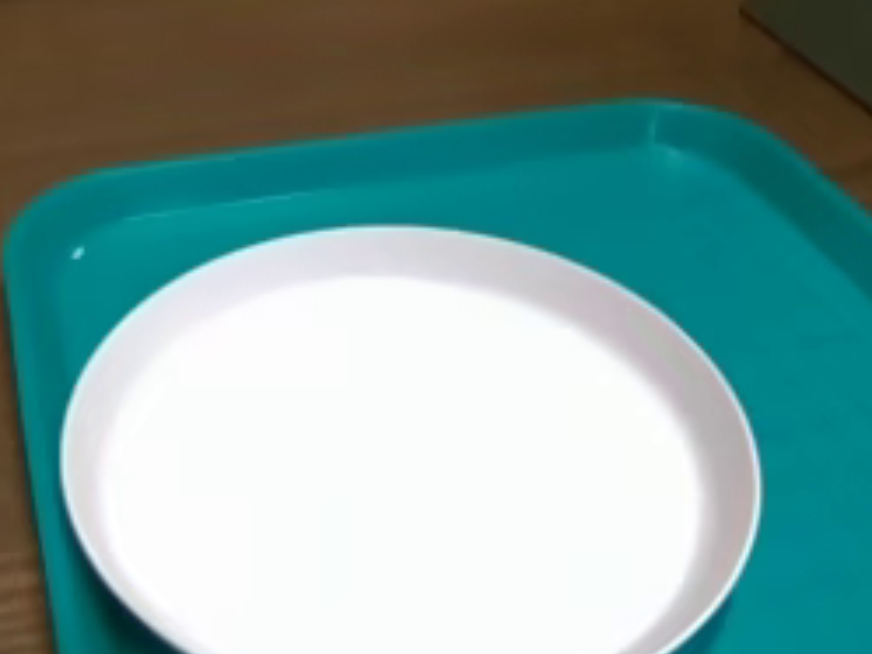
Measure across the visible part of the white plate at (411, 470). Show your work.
Physical size ≈ 18.1 cm
Edge pixels: (70, 509), (746, 435)
Size in pixels = sqrt((746 - 70)^2 + (509 - 435)^2) = 680 px
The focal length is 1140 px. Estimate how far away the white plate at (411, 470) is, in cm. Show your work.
Depth = focal length * physical size / size in pixels = 1140 * 18.1 / 680 = 30.3 cm
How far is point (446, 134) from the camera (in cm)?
44.6
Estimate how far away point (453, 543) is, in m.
0.300
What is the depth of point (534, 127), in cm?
45.6
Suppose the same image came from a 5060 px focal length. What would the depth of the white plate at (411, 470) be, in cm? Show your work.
Depth = focal length * physical size / size in pixels = 5060 * 18.1 / 680 = 134.7 cm
